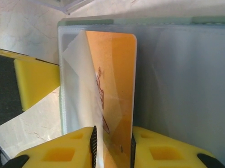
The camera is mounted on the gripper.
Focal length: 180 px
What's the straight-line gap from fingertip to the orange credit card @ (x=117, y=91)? 1.1 in
